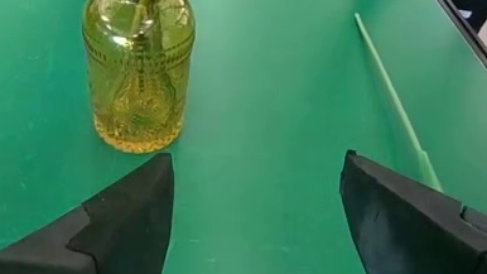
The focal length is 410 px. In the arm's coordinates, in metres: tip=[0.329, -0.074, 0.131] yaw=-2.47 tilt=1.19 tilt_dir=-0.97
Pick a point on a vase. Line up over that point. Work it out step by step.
Vase: at (139, 15)
Where the gripper would land: below the image
Offset right in the image ≈ -0.050 m
Offset up in the image ≈ 0.119 m
Image right, in the arm's axes = (cos(yaw), sin(yaw)) = (cos(-2.47), sin(-2.47)) = (-0.783, -0.622)
Image up, in the arm's axes = (-sin(yaw), cos(yaw)) = (0.622, -0.783)
Move = offset right × image right + offset up × image up = -0.050 × (-0.783, -0.622) + 0.119 × (0.622, -0.783) = (0.113, -0.062) m
New position = tip + move = (0.329, -0.074) + (0.113, -0.062) = (0.442, -0.136) m
Distance to move = √(0.113² + (-0.062)²) = 0.129 m
Lined up before moving (within 0.02 m)? 0.129 ≥ 0.02, so no
